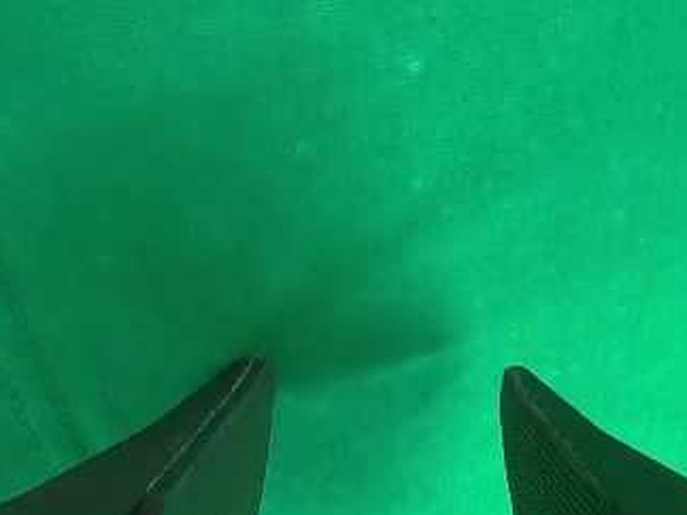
Input: Along the tool's pointing axis, how far past the tip is the green cloth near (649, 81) (centimetres)? Return JSON.
Output: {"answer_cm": 3.9}
Input: Which way should the end effector shift to line up with the green cloth, left or right? Return JSON.
Output: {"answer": "right"}
